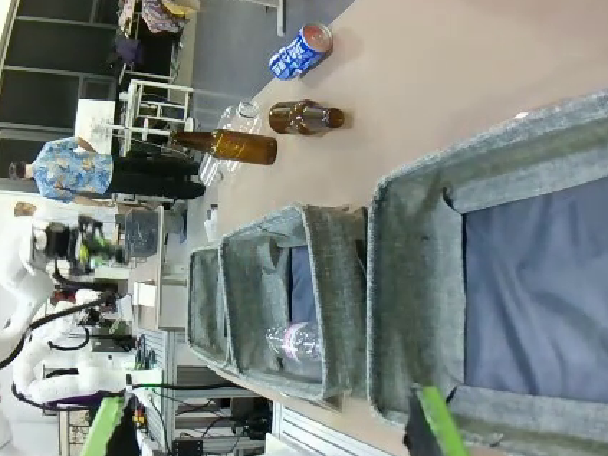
Less than 700 mm from the camera: is that where point (535, 5) is? Yes.
Less than 300 mm from the camera: is that where point (541, 399) is? No.
Less than 600 mm from the camera: is that where point (605, 105) is? Yes.
Less than 4500 mm from the camera: is that where point (255, 415) is? Yes.
Less than 900 mm from the camera: is that where point (485, 272) is? Yes.
Less than 7700 mm from the camera: is that where point (78, 105) is? Yes.
From the camera, how far is point (385, 222)? 481 mm from the camera.
